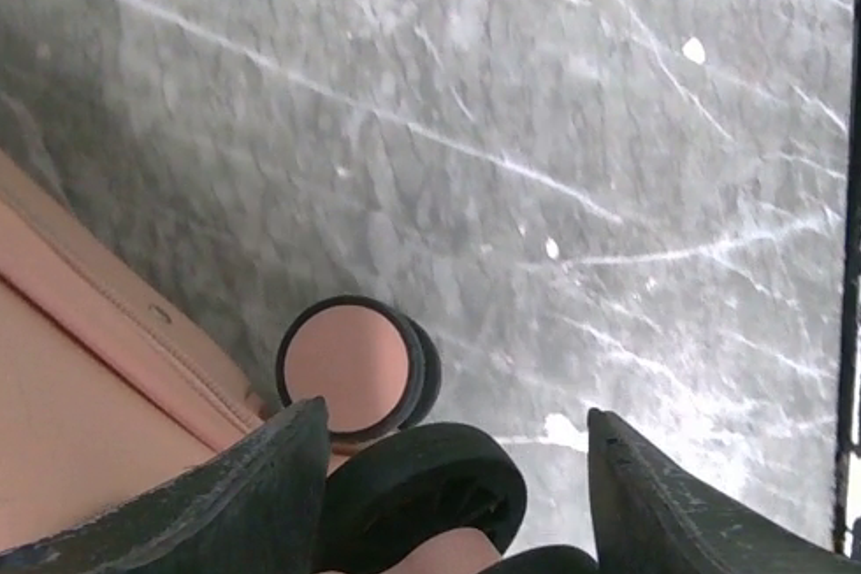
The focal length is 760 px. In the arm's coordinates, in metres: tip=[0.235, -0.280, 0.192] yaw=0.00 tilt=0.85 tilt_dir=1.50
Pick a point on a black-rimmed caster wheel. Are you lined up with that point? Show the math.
Black-rimmed caster wheel: pixel (359, 355)
Where the gripper would land, going straight down: (446, 351)
Gap right in the picture ≈ -0.029 m
Gap up in the picture ≈ 0.005 m
Picture right, in the arm's axes = (cos(yaw), sin(yaw)) = (cos(0.00), sin(0.00)) = (1.000, 0.000)
Picture up, in the arm's axes = (-sin(yaw), cos(yaw)) = (0.000, 1.000)
Move = gap right × picture right + gap up × picture up = -0.029 × (1.000, 0.000) + 0.005 × (0.000, 1.000) = (-0.029, 0.005) m
New position = tip + move = (0.235, -0.280) + (-0.029, 0.005) = (0.206, -0.275) m
Length of the move = √((-0.029)² + 0.005²) = 0.029 m
Lined up (within 0.02 m)? 0.029 ≥ 0.02, so no
